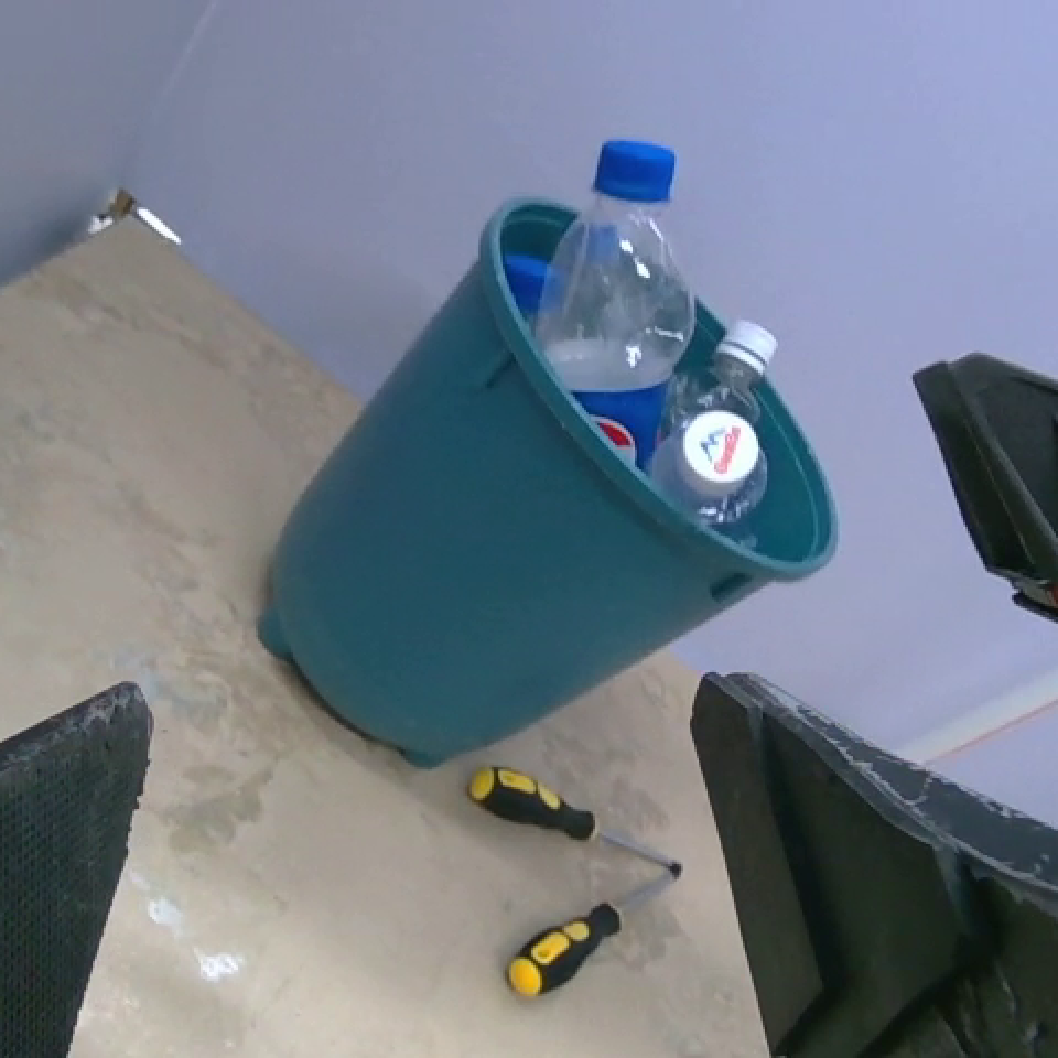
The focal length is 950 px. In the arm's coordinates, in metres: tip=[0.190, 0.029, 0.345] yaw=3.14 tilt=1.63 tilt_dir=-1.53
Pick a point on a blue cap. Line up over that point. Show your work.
Blue cap: at (635, 170)
Going straight down, the gripper lands: left of the picture
Offset right in the picture ≈ 0.072 m
Offset up in the picture ≈ 0.269 m
Picture right, in the arm's axes = (cos(yaw), sin(yaw)) = (cos(3.14), sin(3.14)) = (-1.000, 0.002)
Picture up, in the arm's axes = (-sin(yaw), cos(yaw)) = (-0.002, -1.000)
Move = offset right × picture right + offset up × picture up = 0.072 × (-1.000, 0.002) + 0.269 × (-0.002, -1.000) = (-0.073, -0.269) m
New position = tip + move = (0.190, 0.029) + (-0.073, -0.269) = (0.117, -0.240) m
Distance to move = √((-0.073)² + (-0.269)²) = 0.279 m
Lined up before the move (within 0.02 m)? 0.279 ≥ 0.02, so no
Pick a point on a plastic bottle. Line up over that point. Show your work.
Plastic bottle: at (732, 375)
Going straight down, the gripper lands: left of the picture
Offset right in the picture ≈ 0.240 m
Offset up in the picture ≈ 0.374 m
Picture right, in the arm's axes = (cos(yaw), sin(yaw)) = (cos(3.14), sin(3.14)) = (-1.000, 0.002)
Picture up, in the arm's axes = (-sin(yaw), cos(yaw)) = (-0.002, -1.000)
Move = offset right × picture right + offset up × picture up = 0.240 × (-1.000, 0.002) + 0.374 × (-0.002, -1.000) = (-0.241, -0.374) m
New position = tip + move = (0.190, 0.029) + (-0.241, -0.374) = (-0.051, -0.345) m
Distance to move = √((-0.241)² + (-0.374)²) = 0.445 m
Lined up before the move (within 0.02 m)? 0.445 ≥ 0.02, so no
